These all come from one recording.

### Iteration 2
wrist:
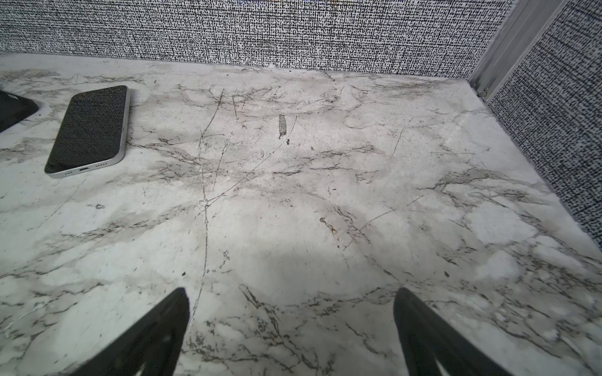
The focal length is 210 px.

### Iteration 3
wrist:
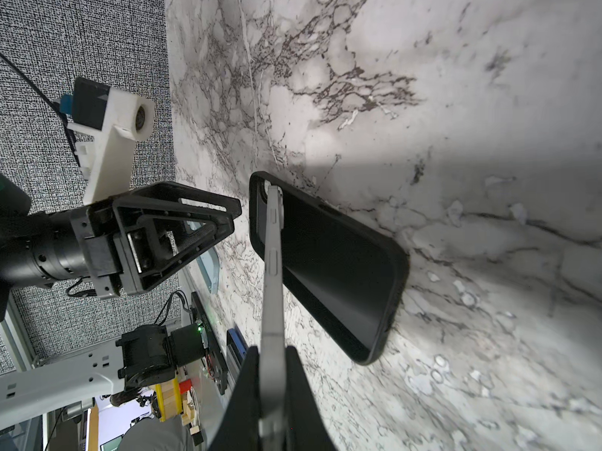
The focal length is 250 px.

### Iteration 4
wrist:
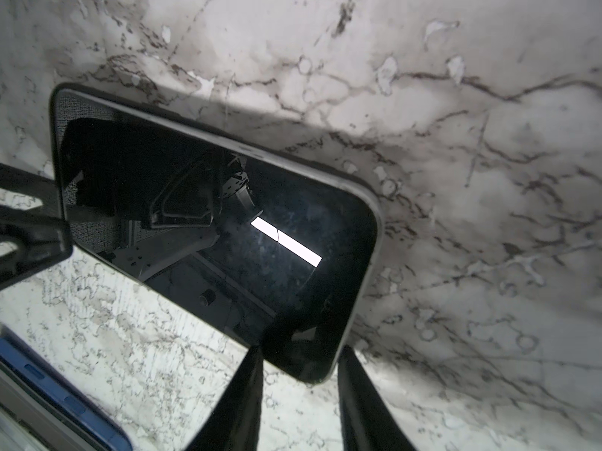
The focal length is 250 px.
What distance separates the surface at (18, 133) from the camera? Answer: 14 cm
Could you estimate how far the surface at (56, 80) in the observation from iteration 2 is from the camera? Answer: 33 cm
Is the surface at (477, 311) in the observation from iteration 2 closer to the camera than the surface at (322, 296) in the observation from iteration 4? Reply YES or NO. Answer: NO
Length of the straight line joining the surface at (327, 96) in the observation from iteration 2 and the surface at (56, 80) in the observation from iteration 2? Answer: 43 cm
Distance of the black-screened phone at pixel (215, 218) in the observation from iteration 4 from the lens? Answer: 10 cm
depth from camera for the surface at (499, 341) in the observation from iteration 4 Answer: 9 cm
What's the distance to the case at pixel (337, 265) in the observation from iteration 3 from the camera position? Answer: 15 cm
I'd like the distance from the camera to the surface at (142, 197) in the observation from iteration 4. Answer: 11 cm
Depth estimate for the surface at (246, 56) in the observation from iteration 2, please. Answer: 40 cm
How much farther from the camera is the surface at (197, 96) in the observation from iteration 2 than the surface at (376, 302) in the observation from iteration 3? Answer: 18 cm
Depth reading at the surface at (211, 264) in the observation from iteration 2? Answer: 17 cm
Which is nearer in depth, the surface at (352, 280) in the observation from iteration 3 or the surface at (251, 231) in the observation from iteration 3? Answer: the surface at (352, 280) in the observation from iteration 3
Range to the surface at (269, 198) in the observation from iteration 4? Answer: 9 cm
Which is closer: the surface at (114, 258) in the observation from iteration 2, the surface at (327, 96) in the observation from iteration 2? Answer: the surface at (114, 258) in the observation from iteration 2
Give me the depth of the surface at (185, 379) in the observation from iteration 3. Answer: 81 cm
